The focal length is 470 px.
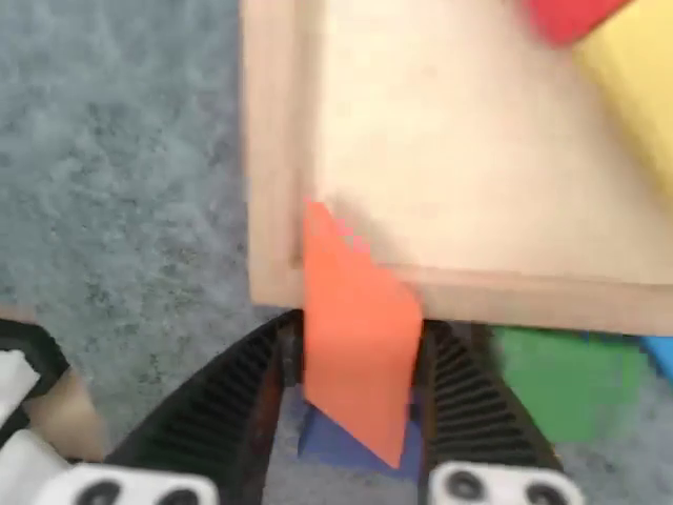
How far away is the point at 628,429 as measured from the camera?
145 mm

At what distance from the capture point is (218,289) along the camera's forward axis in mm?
123

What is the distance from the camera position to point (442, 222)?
11.6 centimetres

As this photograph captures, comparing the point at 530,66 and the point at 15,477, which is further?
the point at 15,477

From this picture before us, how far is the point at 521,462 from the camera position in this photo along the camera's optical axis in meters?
0.079

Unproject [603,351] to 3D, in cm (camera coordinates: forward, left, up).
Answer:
(12.4, -6.7, -2.6)

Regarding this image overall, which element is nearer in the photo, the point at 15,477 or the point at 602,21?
the point at 602,21

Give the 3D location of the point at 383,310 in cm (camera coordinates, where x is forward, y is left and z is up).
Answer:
(11.1, -0.9, -1.4)

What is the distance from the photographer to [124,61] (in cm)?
10.0

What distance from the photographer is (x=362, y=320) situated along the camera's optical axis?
0.366ft

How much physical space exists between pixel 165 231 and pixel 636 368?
12.7 centimetres

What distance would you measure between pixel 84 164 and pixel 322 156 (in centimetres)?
5.4

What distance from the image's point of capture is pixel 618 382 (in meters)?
0.129

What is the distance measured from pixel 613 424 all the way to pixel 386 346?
0.078m

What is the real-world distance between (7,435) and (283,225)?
4.14 inches

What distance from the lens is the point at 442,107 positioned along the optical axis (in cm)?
10.5

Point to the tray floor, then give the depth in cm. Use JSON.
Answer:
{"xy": [473, 158], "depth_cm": 10.9}

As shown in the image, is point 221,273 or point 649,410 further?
point 649,410
